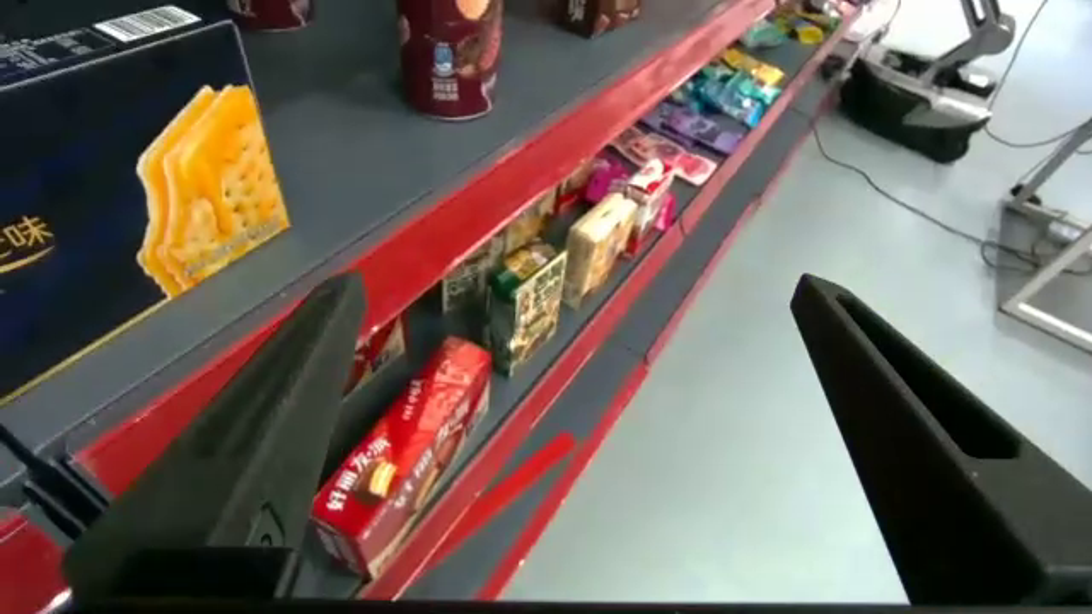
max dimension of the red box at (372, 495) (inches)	9.3
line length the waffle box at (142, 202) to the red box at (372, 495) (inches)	13.6
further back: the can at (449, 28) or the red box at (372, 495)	red box
